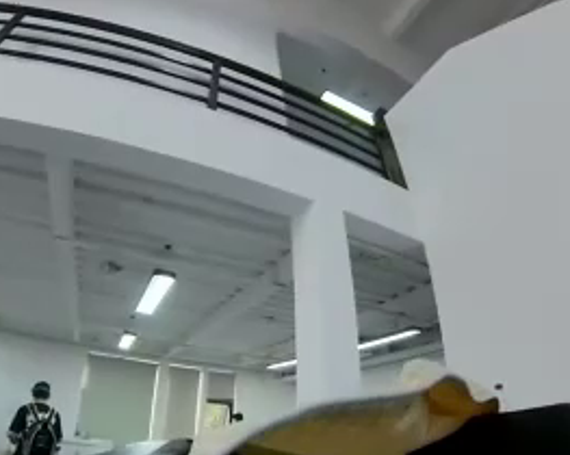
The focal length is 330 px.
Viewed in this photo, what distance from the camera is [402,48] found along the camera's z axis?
489.9cm

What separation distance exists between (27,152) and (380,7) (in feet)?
16.766

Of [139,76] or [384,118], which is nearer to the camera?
[139,76]

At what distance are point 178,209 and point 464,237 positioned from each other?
193.8cm

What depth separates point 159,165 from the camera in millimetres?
1568

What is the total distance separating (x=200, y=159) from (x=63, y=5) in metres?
2.021

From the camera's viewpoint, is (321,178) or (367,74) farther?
(367,74)

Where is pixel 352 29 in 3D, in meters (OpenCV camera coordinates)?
(0.970, -2.606, 4.205)

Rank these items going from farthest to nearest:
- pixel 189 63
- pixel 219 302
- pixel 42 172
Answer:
pixel 219 302
pixel 189 63
pixel 42 172

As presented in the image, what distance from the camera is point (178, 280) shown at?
130.29 inches

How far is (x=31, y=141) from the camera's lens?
50.42 inches

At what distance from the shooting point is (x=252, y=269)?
3.199m

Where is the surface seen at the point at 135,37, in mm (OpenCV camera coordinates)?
(-1005, -1434, 2102)

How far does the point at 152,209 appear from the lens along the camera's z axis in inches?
89.28

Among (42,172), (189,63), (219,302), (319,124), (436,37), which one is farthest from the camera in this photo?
(436,37)

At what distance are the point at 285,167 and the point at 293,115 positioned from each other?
79.9 centimetres

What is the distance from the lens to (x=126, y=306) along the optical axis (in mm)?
3897

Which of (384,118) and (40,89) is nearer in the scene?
(40,89)

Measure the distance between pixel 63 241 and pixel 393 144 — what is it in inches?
113.54

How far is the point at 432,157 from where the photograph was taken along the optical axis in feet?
8.198

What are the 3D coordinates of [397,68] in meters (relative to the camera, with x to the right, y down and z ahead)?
(1.539, -2.100, 4.303)

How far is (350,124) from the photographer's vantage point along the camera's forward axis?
3080mm

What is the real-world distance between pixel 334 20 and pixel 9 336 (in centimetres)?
702.1
